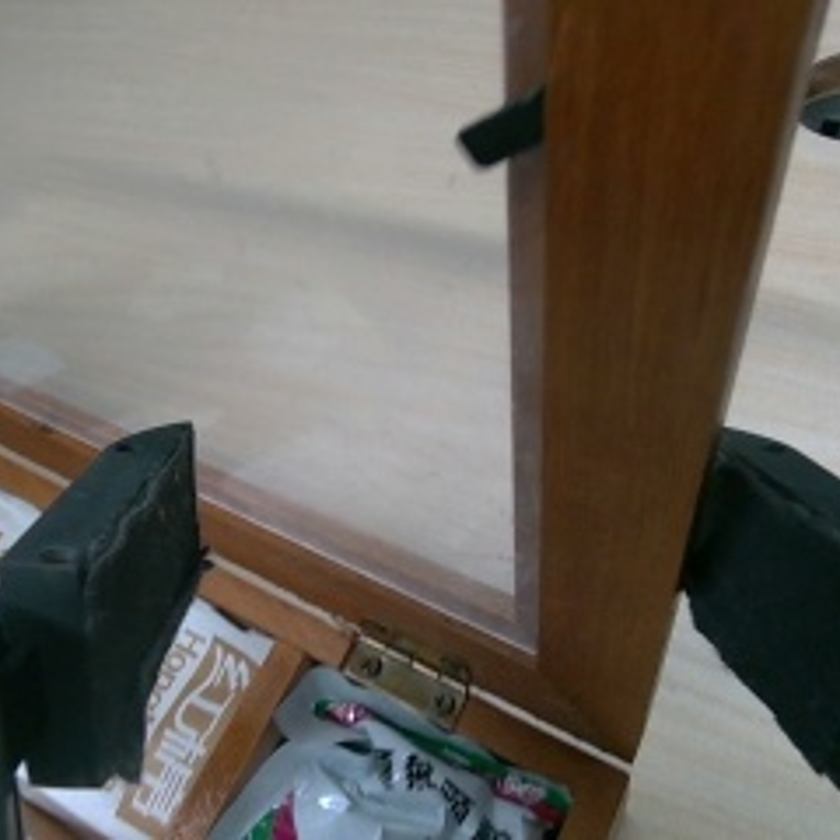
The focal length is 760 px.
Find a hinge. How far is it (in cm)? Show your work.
Pixel: (393, 666)
Edges: (353, 645), (463, 700)
Size in the image = √((463 − 353)² + (700 − 645)²) = 123 px
Actual size ≈ 2.4 cm
Depth = focal length × actual size ÷ size in the image = 760 × 2.4 ÷ 123 = 14.8 cm
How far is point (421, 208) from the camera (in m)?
0.067
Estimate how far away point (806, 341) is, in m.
0.217
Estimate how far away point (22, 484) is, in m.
0.198
